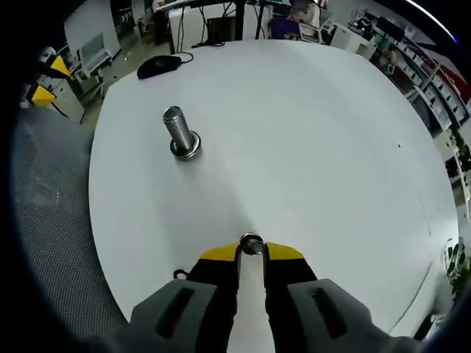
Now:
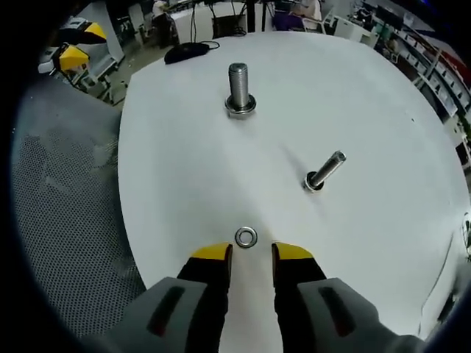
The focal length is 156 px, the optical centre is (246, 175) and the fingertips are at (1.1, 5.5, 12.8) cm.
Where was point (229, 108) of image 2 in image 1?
[174, 150]
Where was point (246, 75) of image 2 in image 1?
[184, 120]
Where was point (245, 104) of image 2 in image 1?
[189, 147]
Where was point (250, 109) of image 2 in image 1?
[193, 152]
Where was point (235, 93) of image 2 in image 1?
[177, 138]
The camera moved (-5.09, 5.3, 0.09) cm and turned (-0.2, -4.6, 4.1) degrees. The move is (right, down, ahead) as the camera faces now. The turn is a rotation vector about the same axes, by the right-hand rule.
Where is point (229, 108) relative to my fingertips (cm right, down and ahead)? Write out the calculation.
In image 1: (174, 150)
Lens distortion: small
With the camera's turn undone = (174, 150) rotated by (0.2, 4.6, -4.1) degrees = (187, 155)
Disparity in y = 155 - 108 = 47 px
Pixels from centre = 155 - 175 = -20 px
Depth = (focal length * move down - pixels from centre * move ahead) / disparity = (156 * 5.3 - (-20) * 0.09) / 47 = (826.8 - (-1.8)) / 47 = 828.6 / 47 = 17.6 cm
Right of the camera ~ -2.1 cm
Down from the camera ~ -8.1 cm
From the fingertips = (right, down, depth) - fingertips = (-2.1, -8.1, 17.6) - (1.1, 5.5, 12.8) = (-3.2, -13.6, 4.8) cm
Between the fingers? no
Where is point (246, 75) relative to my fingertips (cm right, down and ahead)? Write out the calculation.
In image 1: (184, 120)
Lens distortion: too large to triangulate
Estimated depth ~ 13.3 cm
Right of the camera ~ 0.1 cm
Down from the camera ~ -10.0 cm
From the fingertips = (right, down, depth) - fingertips = (0.1, -10.0, 13.3) - (1.1, 5.5, 12.8) = (-1.0, -15.5, 0.5) cm
Between the fingers? no
